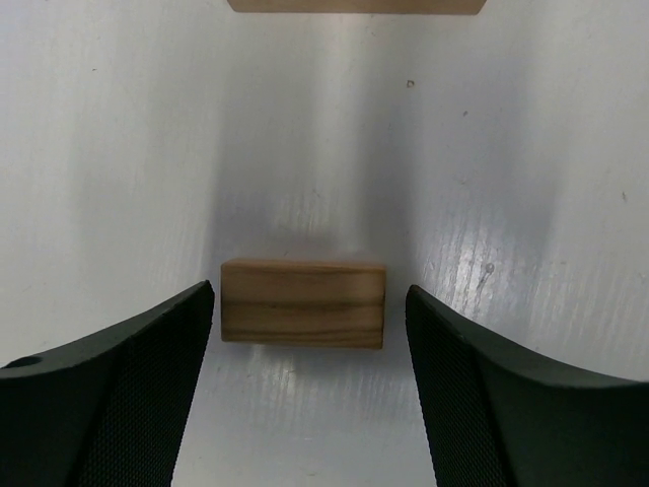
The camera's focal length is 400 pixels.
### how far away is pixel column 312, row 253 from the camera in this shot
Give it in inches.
Approximately 6.1 inches

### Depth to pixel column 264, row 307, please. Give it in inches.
Approximately 5.7 inches

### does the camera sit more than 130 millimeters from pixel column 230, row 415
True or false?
True

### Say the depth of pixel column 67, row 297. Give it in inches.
Approximately 6.5 inches

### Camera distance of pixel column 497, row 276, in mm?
Approximately 150 millimeters

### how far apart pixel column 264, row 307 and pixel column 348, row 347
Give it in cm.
Approximately 3.4 centimeters

